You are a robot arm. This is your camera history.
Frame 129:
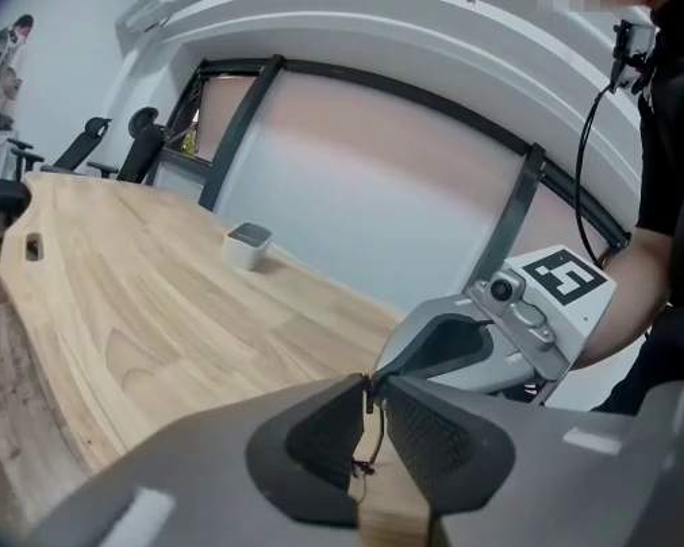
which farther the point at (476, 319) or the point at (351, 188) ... The point at (351, 188)
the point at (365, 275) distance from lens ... 1.13 metres
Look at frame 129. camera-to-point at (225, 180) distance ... 1.31 metres
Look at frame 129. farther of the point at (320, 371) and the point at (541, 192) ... The point at (541, 192)
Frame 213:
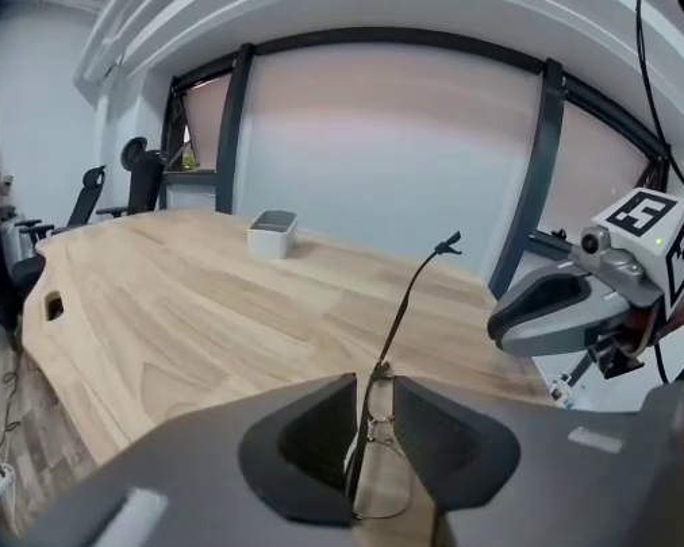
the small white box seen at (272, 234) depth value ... 0.43 metres
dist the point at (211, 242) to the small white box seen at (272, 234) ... 0.21 metres
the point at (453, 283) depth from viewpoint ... 0.47 metres
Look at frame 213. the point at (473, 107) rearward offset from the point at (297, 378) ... 0.50 metres
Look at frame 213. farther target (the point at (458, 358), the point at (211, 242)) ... The point at (211, 242)
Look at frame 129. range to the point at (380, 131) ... 1.00 metres
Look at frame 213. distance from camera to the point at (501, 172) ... 0.73 metres
